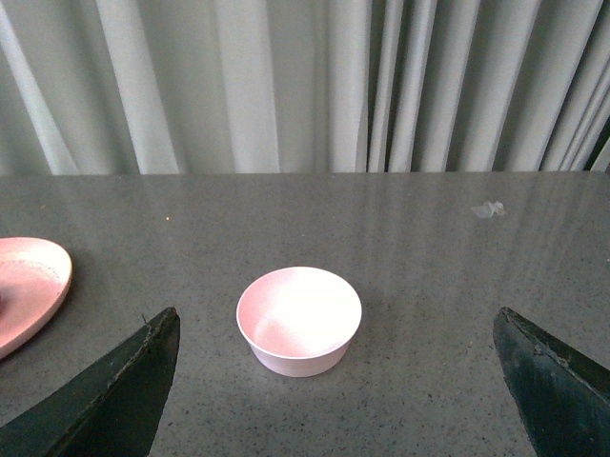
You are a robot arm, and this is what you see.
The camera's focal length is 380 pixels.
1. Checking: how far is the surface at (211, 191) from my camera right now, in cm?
Estimated at 66.8 cm.
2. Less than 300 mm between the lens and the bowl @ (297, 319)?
No.
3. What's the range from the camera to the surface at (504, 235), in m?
0.546 m or so.
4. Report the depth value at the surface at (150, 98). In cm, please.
The surface at (150, 98) sits about 64.2 cm away.
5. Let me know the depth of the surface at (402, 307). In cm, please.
Close to 42.7 cm.
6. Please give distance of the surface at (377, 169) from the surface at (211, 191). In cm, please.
Estimated: 30.9 cm.
